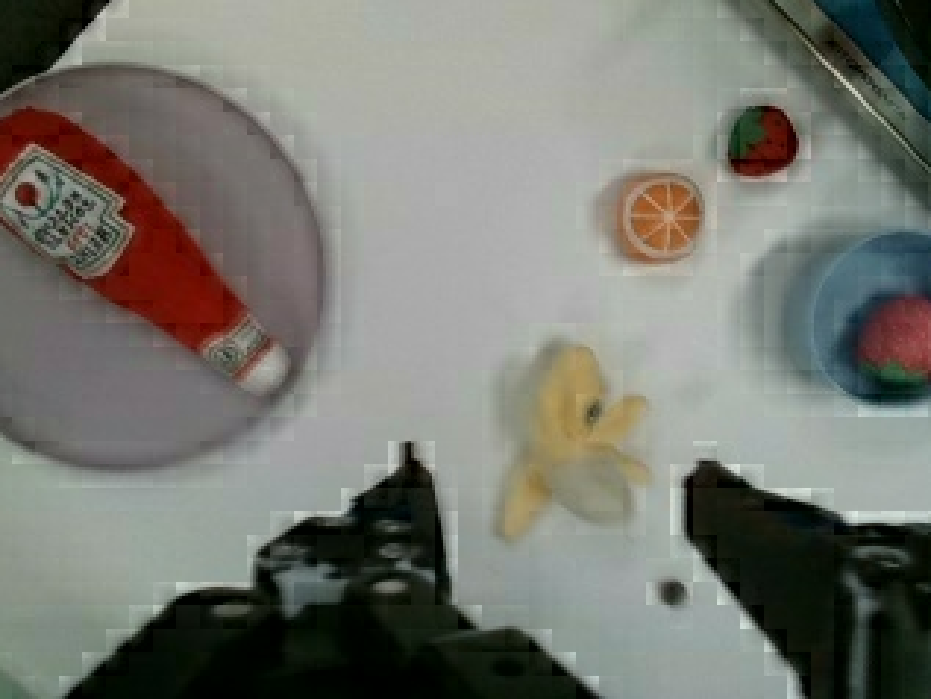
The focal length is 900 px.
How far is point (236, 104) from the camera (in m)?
0.55
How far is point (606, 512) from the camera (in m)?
0.55
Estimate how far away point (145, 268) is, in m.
0.51
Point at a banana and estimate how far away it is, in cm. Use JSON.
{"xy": [568, 439], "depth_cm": 54.5}
